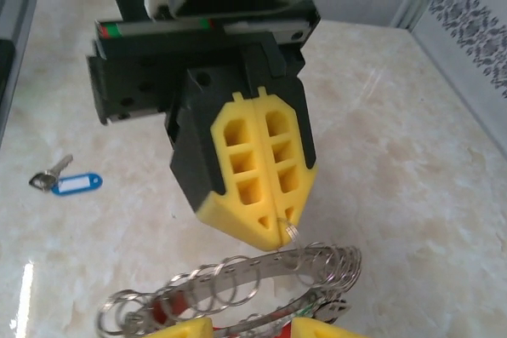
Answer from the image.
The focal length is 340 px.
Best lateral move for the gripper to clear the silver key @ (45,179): right.
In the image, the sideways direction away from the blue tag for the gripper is right.
